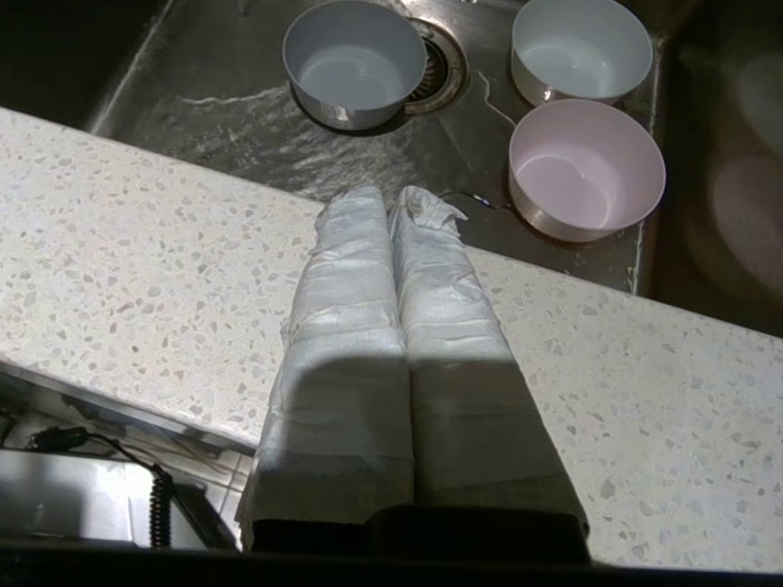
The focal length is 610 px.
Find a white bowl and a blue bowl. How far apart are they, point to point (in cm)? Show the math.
White bowl: pixel (580, 45), depth ≈ 56.5 cm
Blue bowl: pixel (355, 63), depth ≈ 55.2 cm
Gap across the image ≈ 21.2 cm
Depth gap = 56.5 - 55.2 = 1.3 cm
Straight-line distance = sqrt(gap across the image^2 + depth gap^2) = sqrt(21.2^2 + 1.3^2) = 21.2 cm
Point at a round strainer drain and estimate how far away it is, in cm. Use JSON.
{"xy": [440, 73], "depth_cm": 56.3}
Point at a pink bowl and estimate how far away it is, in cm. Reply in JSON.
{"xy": [585, 166], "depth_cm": 50.8}
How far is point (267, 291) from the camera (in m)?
0.229
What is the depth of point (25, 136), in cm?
25.0
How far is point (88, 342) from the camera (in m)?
0.218
